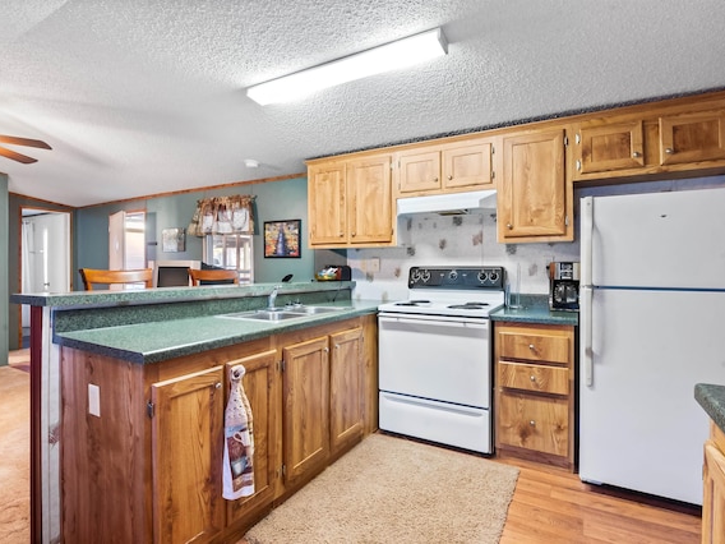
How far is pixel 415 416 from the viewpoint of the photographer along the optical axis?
9.11ft

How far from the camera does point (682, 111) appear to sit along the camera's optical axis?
7.69ft

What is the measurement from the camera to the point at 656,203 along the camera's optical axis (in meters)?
2.04

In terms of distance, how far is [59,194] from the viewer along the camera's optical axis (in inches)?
227

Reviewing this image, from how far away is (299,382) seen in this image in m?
2.13

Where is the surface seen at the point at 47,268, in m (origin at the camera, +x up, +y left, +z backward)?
(0.06, 5.36, -6.79)

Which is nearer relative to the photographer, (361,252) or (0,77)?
(0,77)

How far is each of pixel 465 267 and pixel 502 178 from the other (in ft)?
2.48

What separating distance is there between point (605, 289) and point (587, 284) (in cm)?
9

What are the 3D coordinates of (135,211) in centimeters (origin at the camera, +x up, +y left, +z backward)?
(89, 331, -585)

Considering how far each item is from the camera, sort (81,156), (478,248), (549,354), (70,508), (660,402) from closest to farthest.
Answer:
(70,508) → (660,402) → (549,354) → (478,248) → (81,156)

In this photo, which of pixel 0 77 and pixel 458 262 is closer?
pixel 0 77

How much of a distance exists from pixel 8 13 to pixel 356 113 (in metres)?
1.75

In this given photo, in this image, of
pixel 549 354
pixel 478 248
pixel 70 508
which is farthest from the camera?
pixel 478 248

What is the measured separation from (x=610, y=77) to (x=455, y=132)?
104cm

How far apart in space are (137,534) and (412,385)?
1.79 meters

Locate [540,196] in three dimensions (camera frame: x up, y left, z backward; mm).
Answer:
(505, -1180, -2701)

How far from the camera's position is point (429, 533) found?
184 centimetres

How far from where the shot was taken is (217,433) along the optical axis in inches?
63.7

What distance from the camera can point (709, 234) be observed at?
6.37ft

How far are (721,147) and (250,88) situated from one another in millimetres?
2645

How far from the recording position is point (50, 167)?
4.42 m

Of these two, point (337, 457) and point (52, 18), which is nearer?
point (52, 18)
